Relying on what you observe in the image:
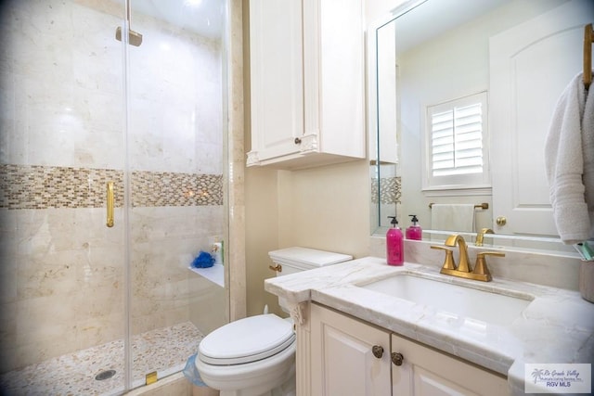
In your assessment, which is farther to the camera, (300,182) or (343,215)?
(300,182)

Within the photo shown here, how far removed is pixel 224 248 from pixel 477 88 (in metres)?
1.55

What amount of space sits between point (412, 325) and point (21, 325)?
7.62 ft

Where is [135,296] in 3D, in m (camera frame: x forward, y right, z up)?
(1.91, -1.19, -0.72)

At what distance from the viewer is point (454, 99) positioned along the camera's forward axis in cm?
107

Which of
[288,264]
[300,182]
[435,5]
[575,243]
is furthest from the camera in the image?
[300,182]

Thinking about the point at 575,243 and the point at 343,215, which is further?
the point at 343,215

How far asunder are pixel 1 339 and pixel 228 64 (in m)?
2.22

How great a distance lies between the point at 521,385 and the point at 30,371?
8.03ft

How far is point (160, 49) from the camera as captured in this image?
81.7 inches

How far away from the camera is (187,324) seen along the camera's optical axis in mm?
2094

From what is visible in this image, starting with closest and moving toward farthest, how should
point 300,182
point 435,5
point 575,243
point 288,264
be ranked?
point 575,243 < point 435,5 < point 288,264 < point 300,182

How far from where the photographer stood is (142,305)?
1951 mm

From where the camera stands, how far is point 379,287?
982 mm

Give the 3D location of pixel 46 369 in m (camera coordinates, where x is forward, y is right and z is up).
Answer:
(1.63, -1.57, -1.08)

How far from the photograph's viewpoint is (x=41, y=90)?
5.61ft

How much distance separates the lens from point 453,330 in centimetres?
54

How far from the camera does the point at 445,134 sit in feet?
3.62

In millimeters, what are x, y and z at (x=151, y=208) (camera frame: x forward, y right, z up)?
(2012, -1125, -79)

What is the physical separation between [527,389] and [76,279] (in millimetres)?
2379

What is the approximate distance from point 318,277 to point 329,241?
60cm

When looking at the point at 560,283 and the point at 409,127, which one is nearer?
the point at 560,283

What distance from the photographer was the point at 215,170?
6.88 ft
